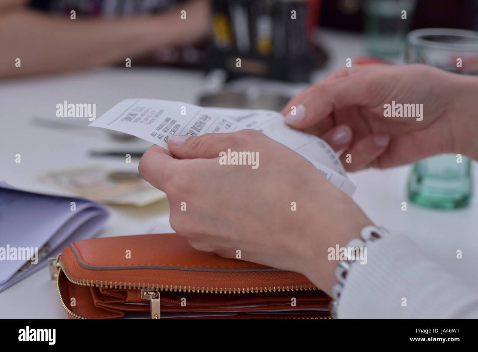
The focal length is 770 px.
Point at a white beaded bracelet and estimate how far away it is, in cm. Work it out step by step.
Location: (349, 261)
Edges: (331, 315), (373, 226)
Size in pixels = sqrt((373 - 331)**2 + (315 - 226)**2) = 98 px
Physical size ~ 5.5 cm
Depth = focal length * physical size / size in pixels = 770 * 5.5 / 98 = 43.2 cm
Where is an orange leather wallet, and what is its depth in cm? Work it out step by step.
Location: (175, 283)
Edges: (50, 268), (330, 299)
Size in pixels = sqrt((330 - 50)**2 + (299 - 268)**2) = 282 px
Physical size ~ 17.0 cm
Depth = focal length * physical size / size in pixels = 770 * 17.0 / 282 = 46.4 cm
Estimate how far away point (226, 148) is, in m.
0.475
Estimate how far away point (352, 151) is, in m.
0.649
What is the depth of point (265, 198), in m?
0.448
